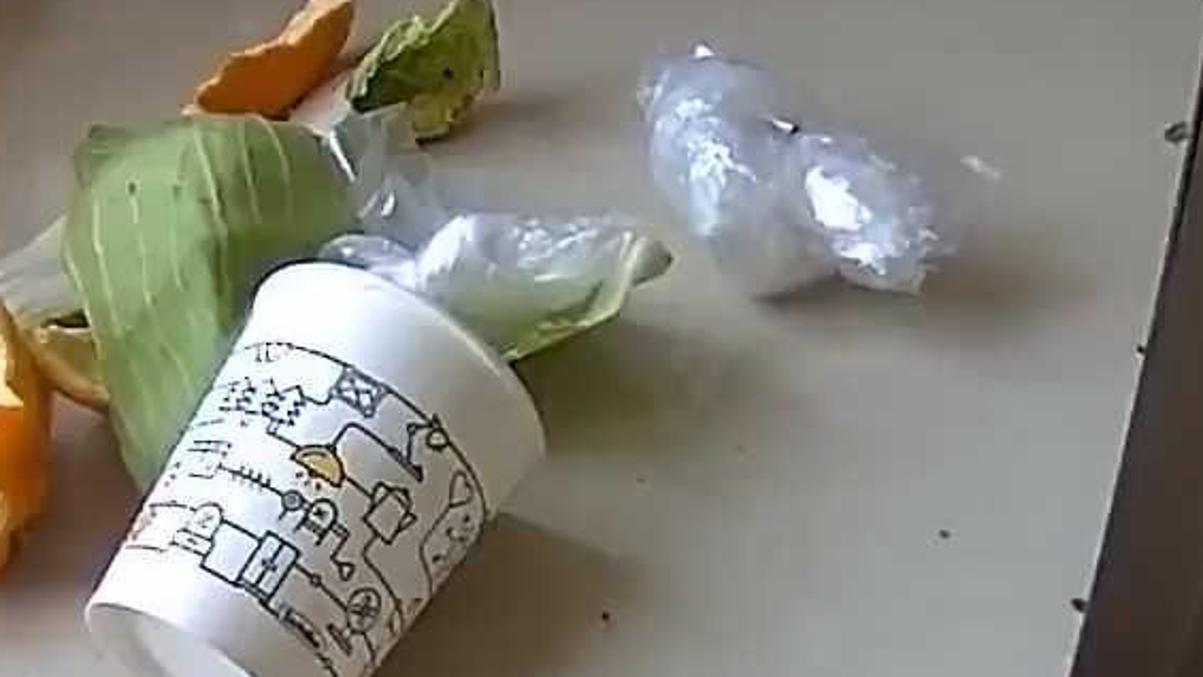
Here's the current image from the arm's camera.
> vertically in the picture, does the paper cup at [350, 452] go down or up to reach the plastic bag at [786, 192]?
Up.
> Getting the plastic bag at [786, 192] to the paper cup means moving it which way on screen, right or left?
Left.
